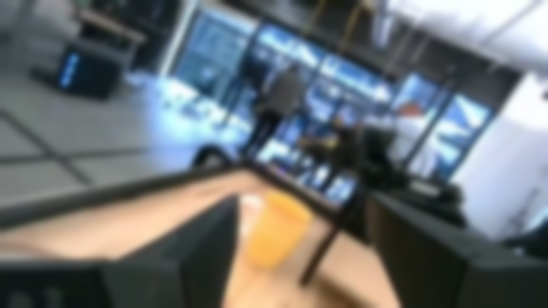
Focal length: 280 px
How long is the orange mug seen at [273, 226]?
About 0.122 metres, I think.
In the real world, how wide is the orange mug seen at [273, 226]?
I'd estimate 0.071 metres.
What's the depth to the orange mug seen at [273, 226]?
It's 0.405 metres away.
